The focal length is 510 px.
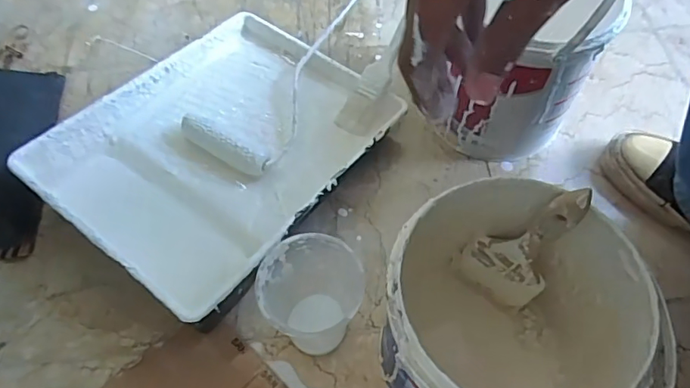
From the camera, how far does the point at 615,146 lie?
0.595 m

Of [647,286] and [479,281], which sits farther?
[479,281]

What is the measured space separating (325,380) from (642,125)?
20.07 inches

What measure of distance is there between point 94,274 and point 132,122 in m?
0.181

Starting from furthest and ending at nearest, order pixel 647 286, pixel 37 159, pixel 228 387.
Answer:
pixel 37 159, pixel 228 387, pixel 647 286

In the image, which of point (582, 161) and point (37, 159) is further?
point (582, 161)

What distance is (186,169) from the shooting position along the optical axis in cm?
58.7

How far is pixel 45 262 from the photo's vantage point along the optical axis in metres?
0.553

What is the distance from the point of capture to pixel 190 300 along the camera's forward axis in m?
0.458

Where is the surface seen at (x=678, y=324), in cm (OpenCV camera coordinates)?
(34.2, 13.3, 52.4)

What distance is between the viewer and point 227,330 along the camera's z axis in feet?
1.697

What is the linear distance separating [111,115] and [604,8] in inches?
20.50

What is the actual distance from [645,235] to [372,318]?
32.6cm

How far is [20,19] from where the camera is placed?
74.4 cm

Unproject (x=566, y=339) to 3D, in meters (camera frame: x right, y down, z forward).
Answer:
(0.203, 0.133, 0.469)

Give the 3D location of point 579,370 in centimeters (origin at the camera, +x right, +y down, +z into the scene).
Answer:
(20.1, 15.2, 43.9)

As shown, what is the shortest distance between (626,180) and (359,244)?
31.4 centimetres

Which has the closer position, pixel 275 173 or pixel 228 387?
pixel 228 387

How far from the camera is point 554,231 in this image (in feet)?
1.302

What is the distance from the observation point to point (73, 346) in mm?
512

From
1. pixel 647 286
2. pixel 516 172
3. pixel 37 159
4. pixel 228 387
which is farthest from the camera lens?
pixel 516 172

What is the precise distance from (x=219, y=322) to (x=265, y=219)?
117 mm

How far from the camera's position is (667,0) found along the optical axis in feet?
2.528
